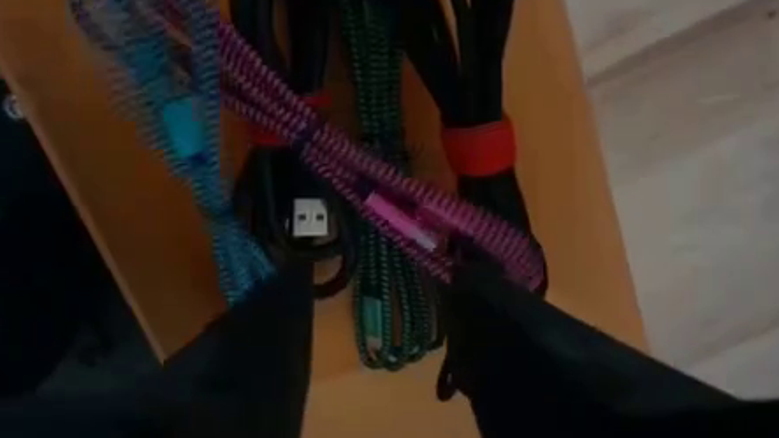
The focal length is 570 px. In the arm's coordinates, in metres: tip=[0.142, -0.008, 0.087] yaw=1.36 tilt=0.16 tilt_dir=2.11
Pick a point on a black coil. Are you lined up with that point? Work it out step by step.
Black coil: pixel (280, 62)
Going straight down, the gripper lands at: (342, 198)
Error right in the picture ≈ -0.018 m
Error up in the picture ≈ 0.041 m
Picture right, in the arm's axes = (cos(yaw), sin(yaw)) = (cos(1.36), sin(1.36)) = (0.209, 0.978)
Picture up, in the arm's axes = (-sin(yaw), cos(yaw)) = (-0.978, 0.209)
Move = error right · picture right + error up · picture up = -0.018 · (0.209, 0.978) + 0.041 · (-0.978, 0.209) = (-0.044, -0.009) m
Goal = tip + move = (0.142, -0.008) + (-0.044, -0.009) = (0.098, -0.017) m
Length of the move = √((-0.044)² + (-0.009)²) = 0.045 m
Lined up (within 0.02 m)? 0.045 ≥ 0.02, so no
